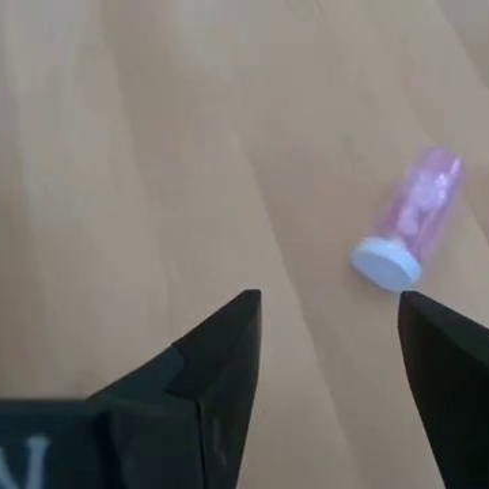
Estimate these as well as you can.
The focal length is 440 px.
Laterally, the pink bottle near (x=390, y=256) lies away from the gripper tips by 2.6cm right.
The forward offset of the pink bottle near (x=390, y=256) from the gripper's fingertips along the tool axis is 5.9cm.
